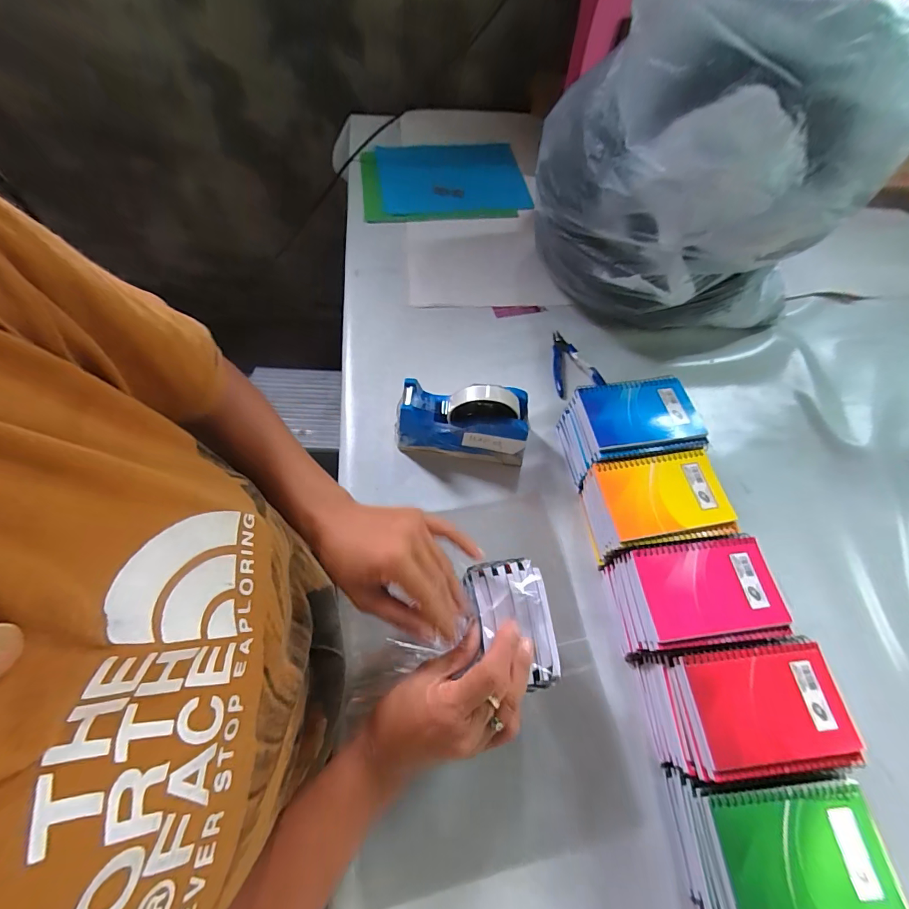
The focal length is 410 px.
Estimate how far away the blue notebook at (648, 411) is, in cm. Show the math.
Edges: (586, 423), (696, 410)
Actual span: about 12.8 cm
Span in pixels = sqrt((696 - 586)^2 + (423 - 410)^2) = 111 px
Depth = focal length * actual span / span in pixels = 410 * 12.8 / 111 = 47.3 cm
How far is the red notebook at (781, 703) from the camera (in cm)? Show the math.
Edges: (679, 715), (840, 693)
Actual span: about 13.7 cm
Span in pixels = sqrt((840 - 679)^2 + (715 - 693)^2) = 162 px
Depth = focal length * actual span / span in pixels = 410 * 13.7 / 162 = 34.7 cm
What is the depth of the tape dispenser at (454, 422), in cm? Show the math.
Edges: (397, 412), (529, 428)
Actual span: about 16.1 cm
Span in pixels = sqrt((529 - 397)^2 + (428 - 412)^2) = 133 px
Depth = focal length * actual span / span in pixels = 410 * 16.1 / 133 = 49.6 cm
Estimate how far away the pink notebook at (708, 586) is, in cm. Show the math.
Edges: (633, 617), (783, 597)
Actual span: about 14.4 cm
Span in pixels = sqrt((783 - 633)^2 + (617 - 597)^2) = 151 px
Depth = focal length * actual span / span in pixels = 410 * 14.4 / 151 = 39.1 cm
